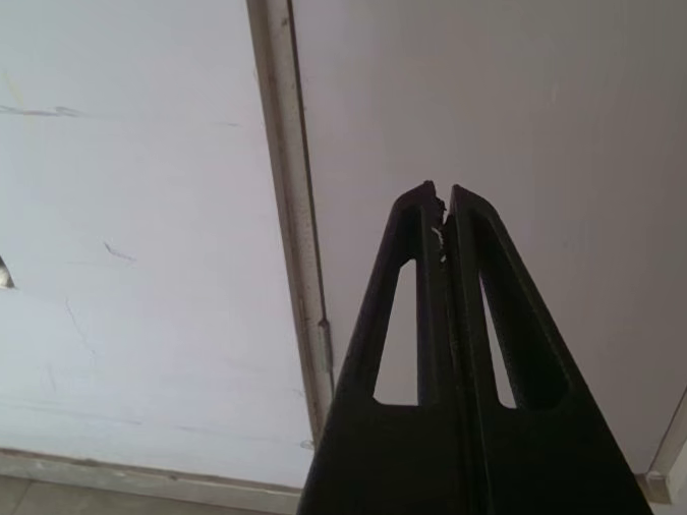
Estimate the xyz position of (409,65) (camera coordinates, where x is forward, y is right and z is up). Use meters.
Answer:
(0.654, 0.066, 0.192)

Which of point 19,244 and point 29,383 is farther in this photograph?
point 29,383

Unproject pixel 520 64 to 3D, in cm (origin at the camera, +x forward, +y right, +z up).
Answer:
(63.1, 17.3, 18.8)

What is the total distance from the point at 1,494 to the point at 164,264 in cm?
73.7

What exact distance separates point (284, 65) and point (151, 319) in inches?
17.04

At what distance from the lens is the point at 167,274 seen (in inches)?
34.29

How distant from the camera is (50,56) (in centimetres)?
68.4

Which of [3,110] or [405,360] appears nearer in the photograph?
[3,110]

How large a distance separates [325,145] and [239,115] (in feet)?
0.330

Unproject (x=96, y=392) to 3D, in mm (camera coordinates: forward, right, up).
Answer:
(1086, -392, -213)

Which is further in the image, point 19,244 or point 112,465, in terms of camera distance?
point 112,465

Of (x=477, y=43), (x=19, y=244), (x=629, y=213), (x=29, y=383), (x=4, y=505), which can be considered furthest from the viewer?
(x=4, y=505)

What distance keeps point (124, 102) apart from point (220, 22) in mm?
150

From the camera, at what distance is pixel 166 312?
0.921m

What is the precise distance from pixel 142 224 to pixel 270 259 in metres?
0.159

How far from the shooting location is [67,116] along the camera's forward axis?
2.399 ft

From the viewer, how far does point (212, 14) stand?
623mm

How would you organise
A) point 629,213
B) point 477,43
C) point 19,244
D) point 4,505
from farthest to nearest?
point 4,505 > point 19,244 > point 629,213 > point 477,43

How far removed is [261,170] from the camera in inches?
28.93

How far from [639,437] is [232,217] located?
2.228 ft

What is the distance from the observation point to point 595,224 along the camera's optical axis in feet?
2.417

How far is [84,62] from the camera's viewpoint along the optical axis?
68.2cm

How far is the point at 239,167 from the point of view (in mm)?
736
